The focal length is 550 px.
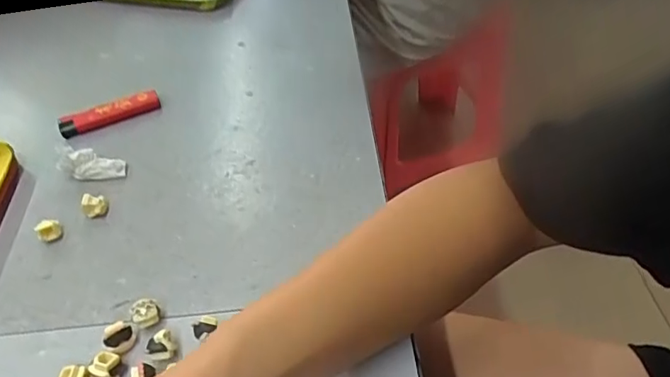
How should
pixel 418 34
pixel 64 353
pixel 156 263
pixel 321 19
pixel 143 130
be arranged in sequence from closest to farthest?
pixel 64 353 < pixel 156 263 < pixel 143 130 < pixel 321 19 < pixel 418 34

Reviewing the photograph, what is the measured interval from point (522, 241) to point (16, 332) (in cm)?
30.4

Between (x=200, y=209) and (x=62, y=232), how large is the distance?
92 millimetres

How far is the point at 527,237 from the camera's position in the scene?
1.070 ft

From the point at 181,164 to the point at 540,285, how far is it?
0.928ft

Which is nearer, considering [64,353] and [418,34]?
[64,353]

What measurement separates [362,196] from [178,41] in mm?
281

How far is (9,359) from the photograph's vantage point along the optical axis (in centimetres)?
31.2

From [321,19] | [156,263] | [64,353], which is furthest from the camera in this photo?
[321,19]

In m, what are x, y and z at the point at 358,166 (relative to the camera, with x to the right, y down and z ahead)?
(0.016, -0.015, 0.388)

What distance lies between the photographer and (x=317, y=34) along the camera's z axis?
0.543 m

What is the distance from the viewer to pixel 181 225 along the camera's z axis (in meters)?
0.367

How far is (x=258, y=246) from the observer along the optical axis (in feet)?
1.153

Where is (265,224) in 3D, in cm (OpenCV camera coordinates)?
(-4.6, 2.4, 36.4)

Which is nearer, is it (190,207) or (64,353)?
(64,353)

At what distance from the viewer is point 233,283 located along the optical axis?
0.336 m

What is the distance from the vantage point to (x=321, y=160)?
403mm

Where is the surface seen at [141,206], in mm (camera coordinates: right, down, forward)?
(-136, 13, 383)

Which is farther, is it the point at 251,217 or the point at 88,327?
the point at 251,217

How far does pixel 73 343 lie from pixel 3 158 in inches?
6.71

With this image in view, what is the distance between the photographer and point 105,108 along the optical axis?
0.433 metres

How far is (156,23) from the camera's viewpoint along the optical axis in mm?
554

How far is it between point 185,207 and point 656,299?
36.4 cm
